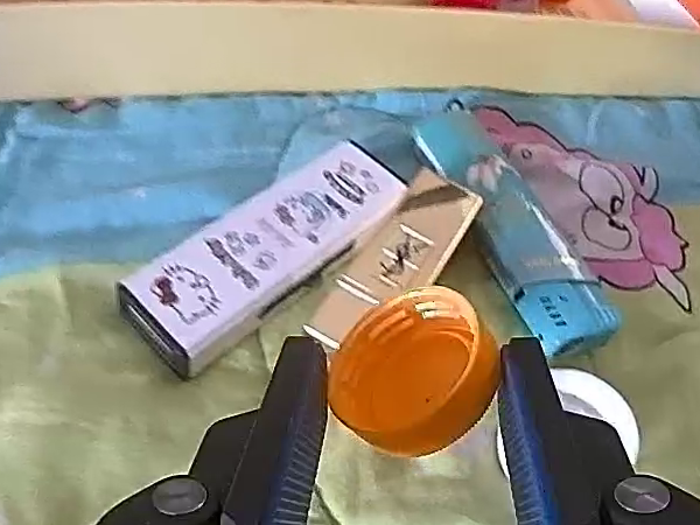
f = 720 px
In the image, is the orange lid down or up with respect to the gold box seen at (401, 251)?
down
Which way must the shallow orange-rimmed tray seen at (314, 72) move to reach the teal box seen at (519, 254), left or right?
right
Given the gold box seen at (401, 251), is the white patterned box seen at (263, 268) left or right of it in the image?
left
